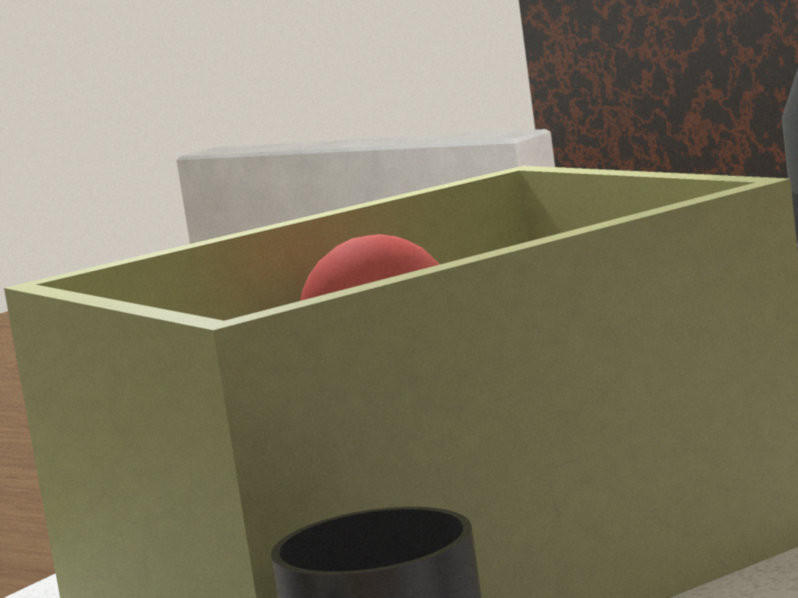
Of the spot at (529, 186) and the spot at (784, 152), the one farther from the camera is the spot at (784, 152).
Relative to the camera, the spot at (332, 466) sits at a depth of 79 centimeters.
In camera coordinates, the spot at (185, 445) has a depth of 80 centimeters.
